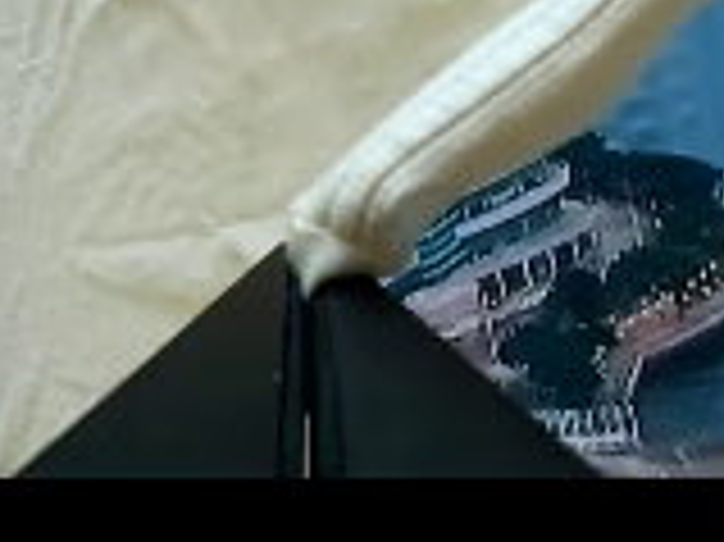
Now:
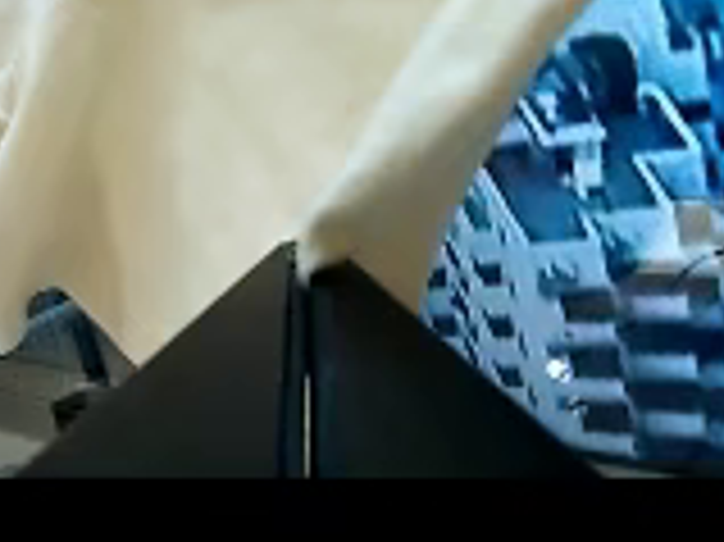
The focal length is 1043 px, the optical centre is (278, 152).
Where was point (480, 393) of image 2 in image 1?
on the gripper
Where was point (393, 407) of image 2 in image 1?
on the gripper
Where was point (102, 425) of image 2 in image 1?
on the gripper
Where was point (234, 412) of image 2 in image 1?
on the gripper
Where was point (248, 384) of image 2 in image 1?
on the gripper
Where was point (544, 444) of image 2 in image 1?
on the gripper
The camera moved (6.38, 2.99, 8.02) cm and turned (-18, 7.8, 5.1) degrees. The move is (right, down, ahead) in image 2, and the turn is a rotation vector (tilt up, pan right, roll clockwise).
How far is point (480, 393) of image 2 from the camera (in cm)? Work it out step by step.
Same point in image 1: it moves with the camera, so can't triangulate
Depth by eye ≈ 11.2 cm
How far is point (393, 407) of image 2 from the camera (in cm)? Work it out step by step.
Same point in image 1: it moves with the camera, so can't triangulate
Depth by eye ≈ 11.0 cm
